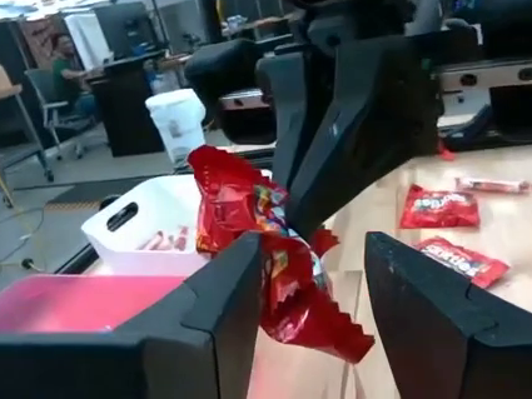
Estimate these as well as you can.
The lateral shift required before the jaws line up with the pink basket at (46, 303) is 240 millimetres to the left.
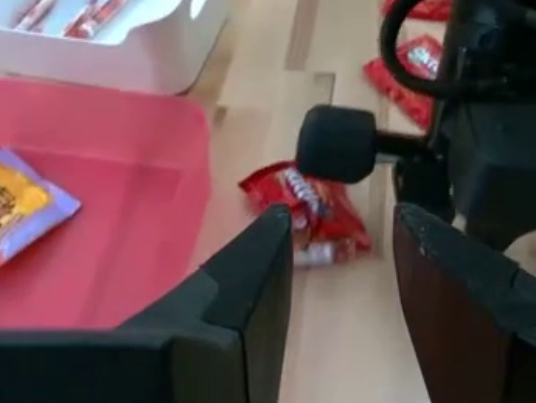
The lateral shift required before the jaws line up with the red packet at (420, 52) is 88 millimetres to the right.
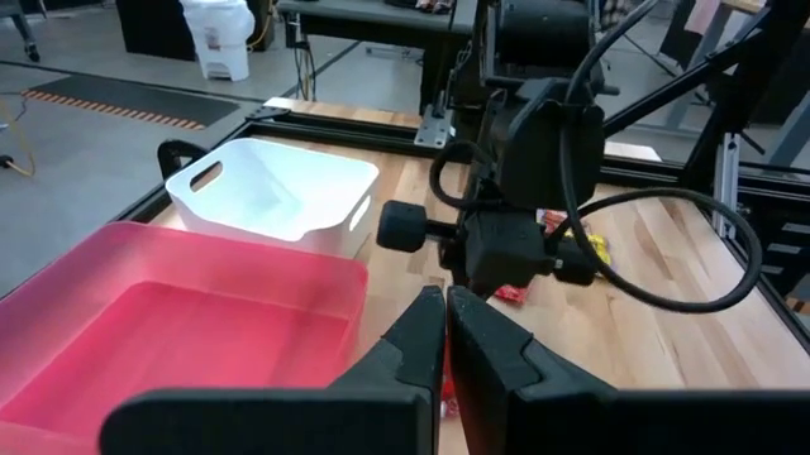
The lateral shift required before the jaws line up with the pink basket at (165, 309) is 242 millimetres to the left.
